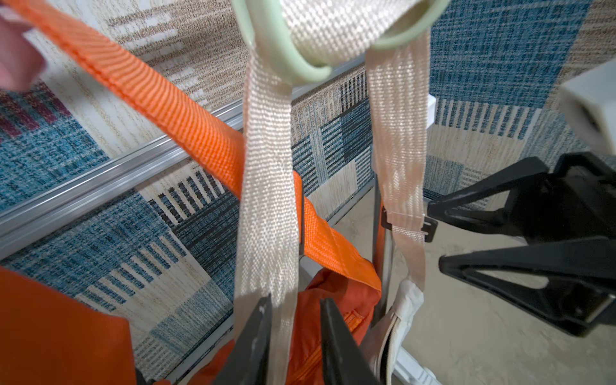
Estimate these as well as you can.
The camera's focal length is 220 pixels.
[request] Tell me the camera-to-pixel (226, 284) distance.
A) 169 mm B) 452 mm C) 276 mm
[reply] B
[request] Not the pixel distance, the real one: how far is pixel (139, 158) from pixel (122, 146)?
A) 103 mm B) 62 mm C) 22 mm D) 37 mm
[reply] D
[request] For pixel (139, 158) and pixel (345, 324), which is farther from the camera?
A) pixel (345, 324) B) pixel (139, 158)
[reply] B
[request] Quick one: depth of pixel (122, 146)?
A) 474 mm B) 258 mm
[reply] B
